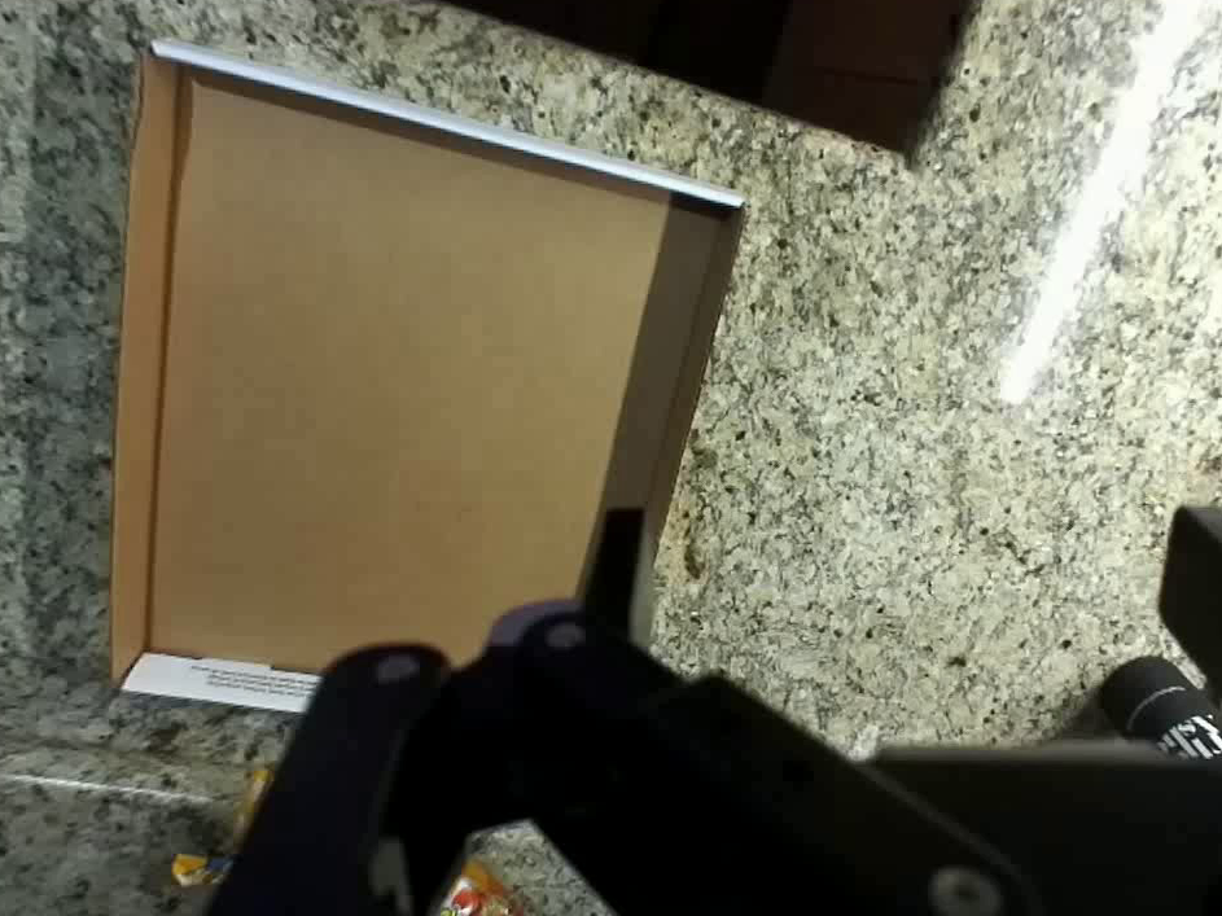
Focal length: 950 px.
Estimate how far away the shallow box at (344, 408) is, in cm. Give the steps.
Real size ≈ 33.1 cm
Endpoints: (121, 358), (673, 484)
Size in the image = √((673 − 121)² + (484 − 358)²) = 566 px
Depth = focal length × real size / size in the image = 950 × 33.1 / 566 = 55.6 cm
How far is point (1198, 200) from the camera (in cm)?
63.7
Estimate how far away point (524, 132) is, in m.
0.561
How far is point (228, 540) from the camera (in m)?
0.629
